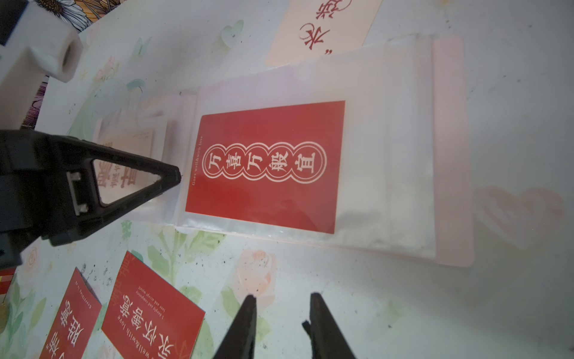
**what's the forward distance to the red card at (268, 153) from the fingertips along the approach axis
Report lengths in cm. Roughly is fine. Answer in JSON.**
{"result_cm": 11}

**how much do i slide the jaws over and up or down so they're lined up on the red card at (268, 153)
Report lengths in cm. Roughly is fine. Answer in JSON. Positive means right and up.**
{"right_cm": -1, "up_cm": 3}

